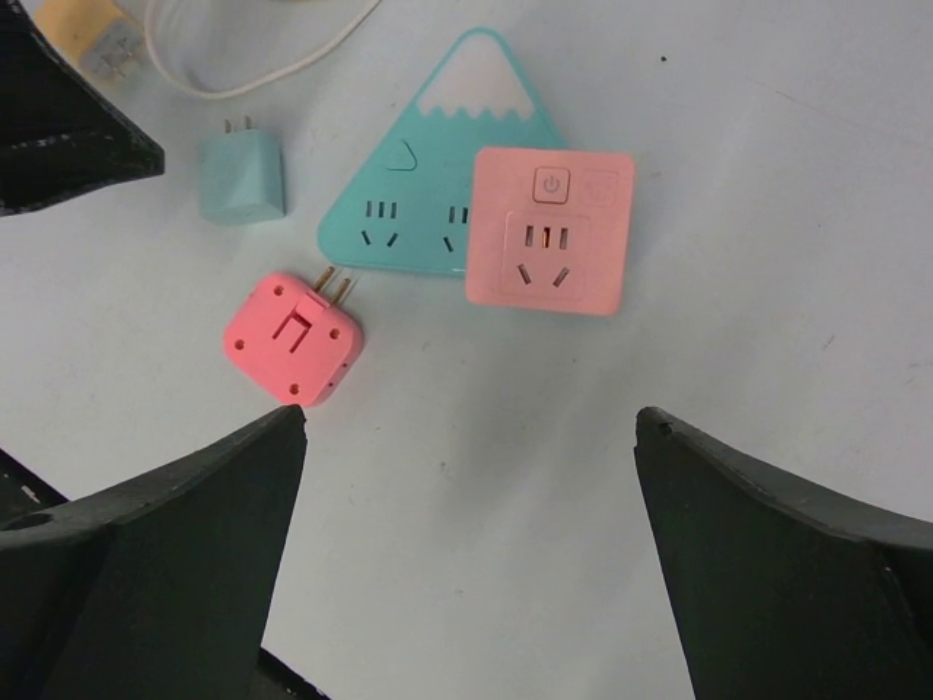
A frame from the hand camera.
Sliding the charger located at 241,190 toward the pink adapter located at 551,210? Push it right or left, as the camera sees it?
right

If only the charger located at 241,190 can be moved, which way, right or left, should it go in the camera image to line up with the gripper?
right

